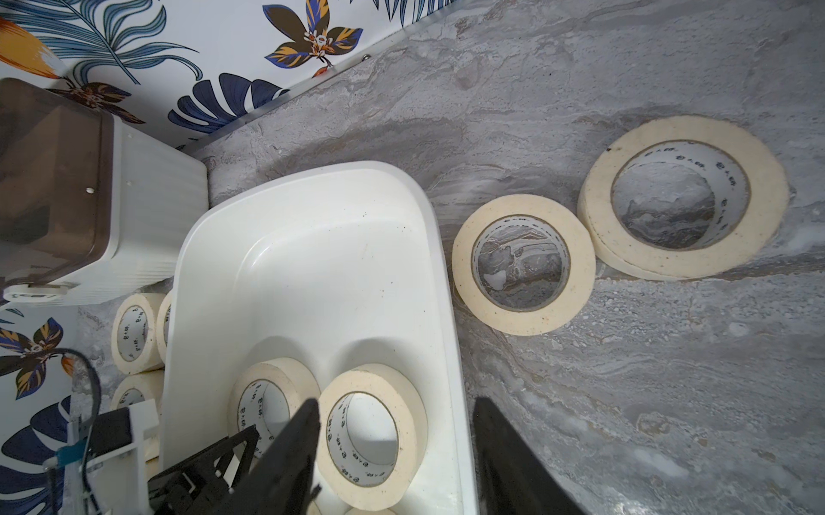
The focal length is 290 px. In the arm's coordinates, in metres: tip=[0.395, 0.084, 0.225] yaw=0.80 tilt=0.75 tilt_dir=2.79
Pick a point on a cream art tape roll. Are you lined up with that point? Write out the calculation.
Cream art tape roll: pixel (709, 145)
Spot straight below the gripper: (461, 363)
Gap right in the image ~ 0.183 m
Gap up in the image ~ 0.149 m
Image right, in the arm's axes = (cos(yaw), sin(yaw)) = (cos(0.80), sin(0.80)) = (0.697, 0.717)
Image up, in the arm's axes = (-sin(yaw), cos(yaw)) = (-0.717, 0.697)
Move = gap right * image right + gap up * image up = 0.183 * (0.697, 0.717) + 0.149 * (-0.717, 0.697) = (0.021, 0.235) m
Target = tip + move = (0.395, 0.084) + (0.021, 0.235) = (0.416, 0.319) m
Distance to move = sqrt(0.021**2 + 0.235**2) = 0.236 m
Lined up (within 0.02 m)? 0.236 >= 0.02, so no
